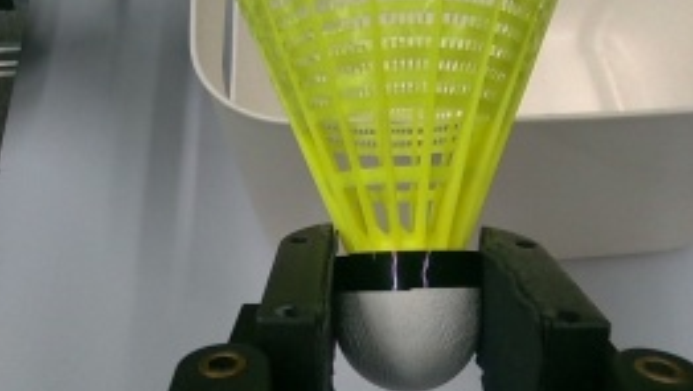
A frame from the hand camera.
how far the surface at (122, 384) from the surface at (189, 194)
~4.4 inches
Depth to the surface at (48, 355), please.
~11.4 inches
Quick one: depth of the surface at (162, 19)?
~15.7 inches
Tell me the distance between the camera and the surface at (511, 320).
~3.1 inches
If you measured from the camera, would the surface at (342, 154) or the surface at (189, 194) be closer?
the surface at (342, 154)
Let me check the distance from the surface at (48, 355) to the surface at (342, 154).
~10.5 inches
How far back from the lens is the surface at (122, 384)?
~11.1 inches
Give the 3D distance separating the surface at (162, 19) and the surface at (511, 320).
~14.9 inches
